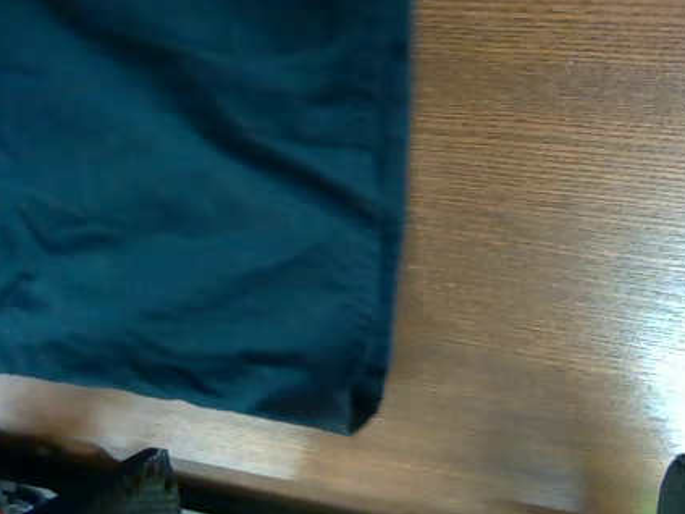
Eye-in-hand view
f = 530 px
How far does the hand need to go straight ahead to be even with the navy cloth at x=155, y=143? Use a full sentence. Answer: Projected onto the approach axis, the distance from the fingertips to the navy cloth at x=155, y=143 comes to 7.2 inches.
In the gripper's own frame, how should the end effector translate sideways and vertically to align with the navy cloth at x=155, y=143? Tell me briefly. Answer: Shift 5.0 inches to the left and 1.2 inches up.
